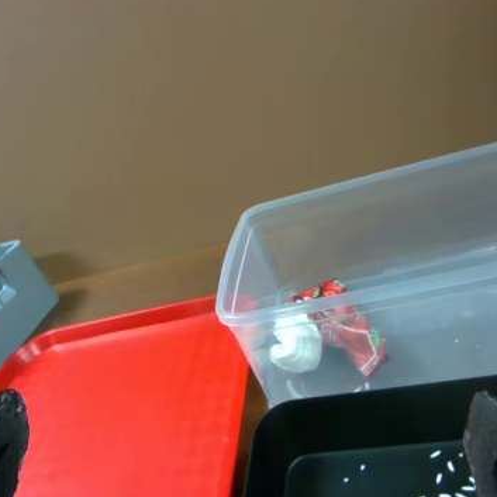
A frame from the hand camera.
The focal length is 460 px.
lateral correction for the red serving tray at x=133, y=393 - left
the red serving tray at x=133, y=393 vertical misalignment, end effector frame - 22.1 cm down
